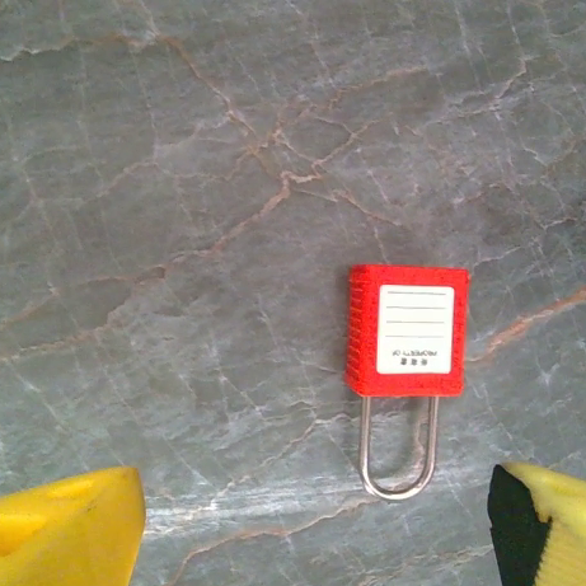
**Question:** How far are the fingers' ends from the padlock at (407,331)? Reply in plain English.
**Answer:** From the fingertips, the distance to the padlock at (407,331) comes to 8.9 cm.

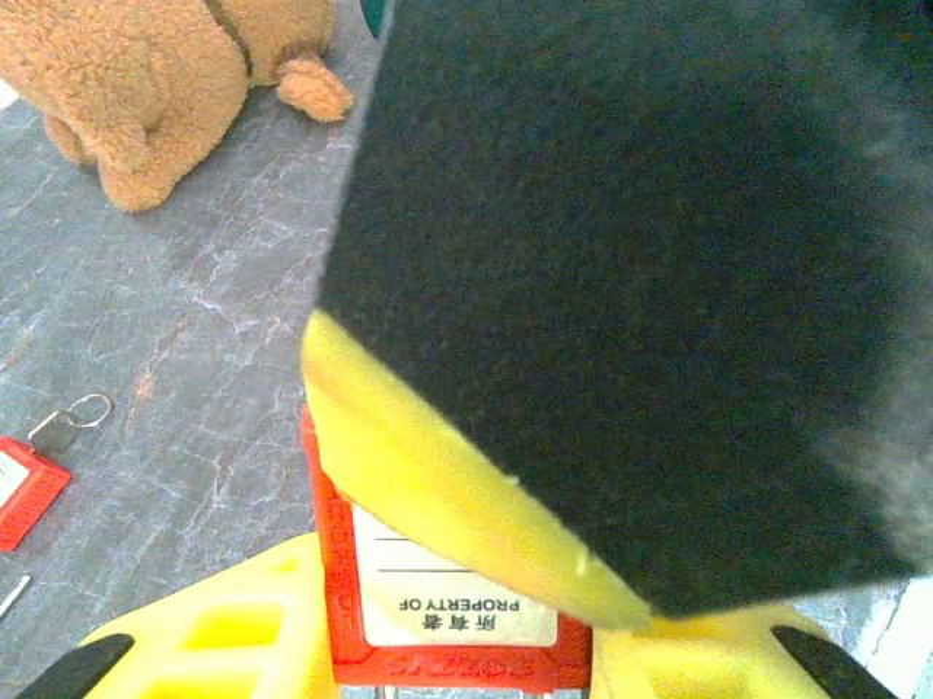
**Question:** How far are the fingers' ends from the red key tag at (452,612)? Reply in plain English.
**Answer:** From the fingertips, the distance to the red key tag at (452,612) comes to 2.3 cm.

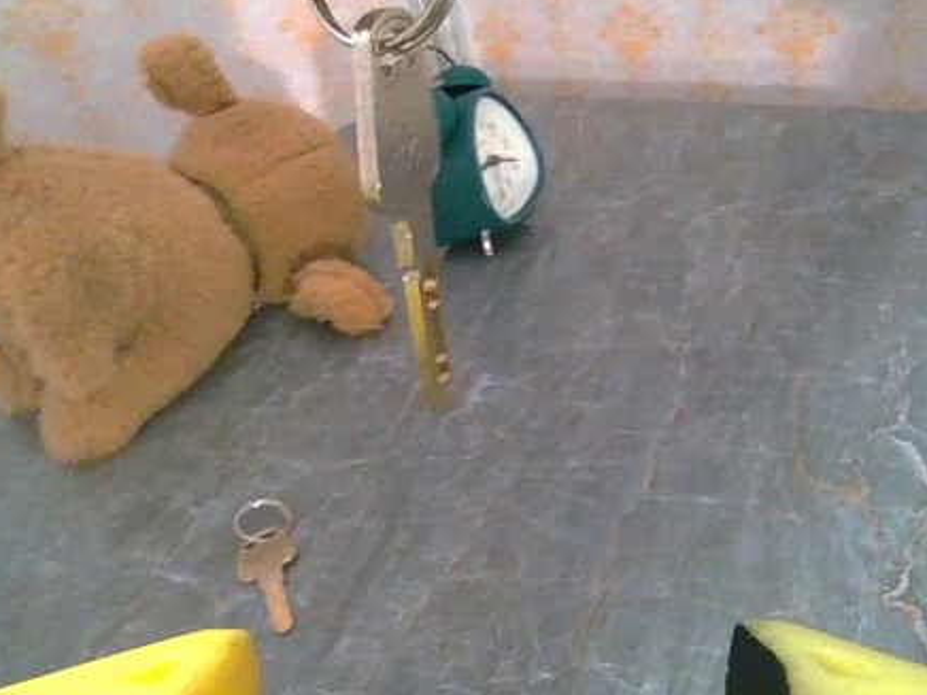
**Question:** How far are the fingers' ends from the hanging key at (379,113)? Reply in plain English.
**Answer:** From the fingertips, the distance to the hanging key at (379,113) comes to 6.6 cm.

